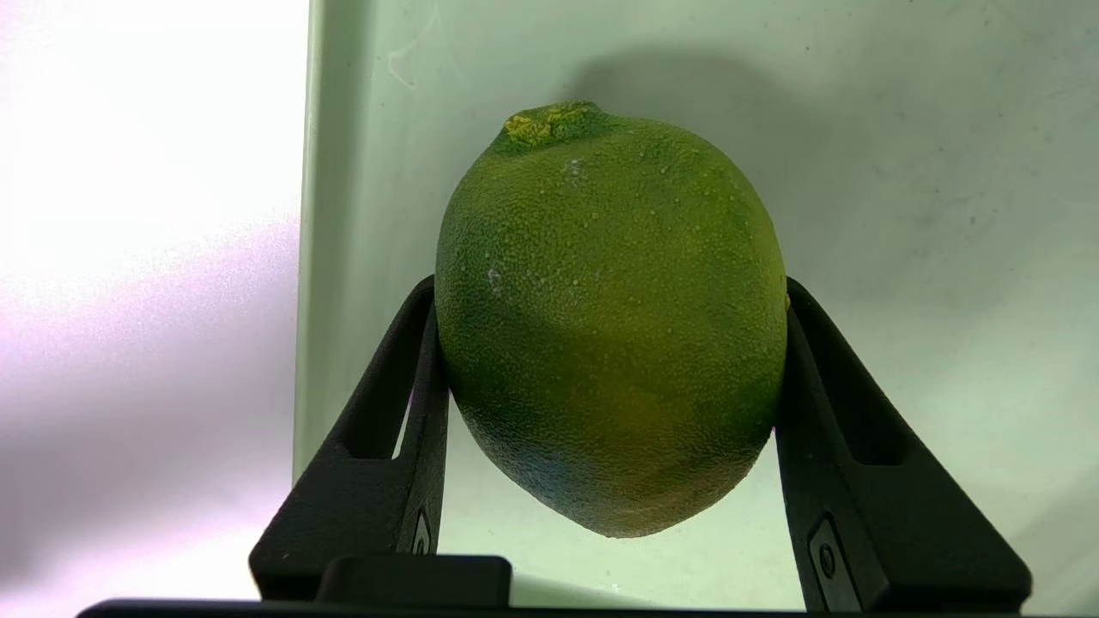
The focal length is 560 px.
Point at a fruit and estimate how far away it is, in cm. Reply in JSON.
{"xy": [612, 275], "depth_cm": 8.5}
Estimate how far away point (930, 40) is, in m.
0.11
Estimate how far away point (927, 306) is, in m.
0.14
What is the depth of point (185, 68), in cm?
12.4
